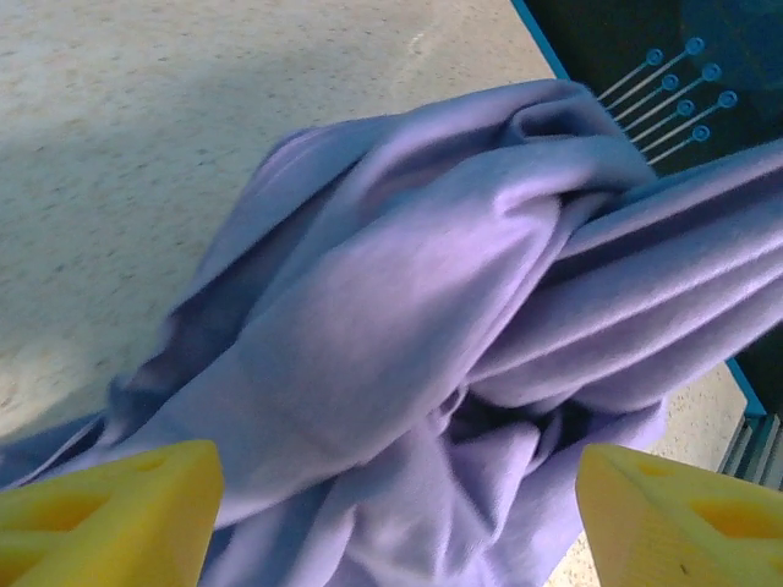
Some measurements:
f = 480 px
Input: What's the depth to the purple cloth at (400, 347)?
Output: 11.9 centimetres
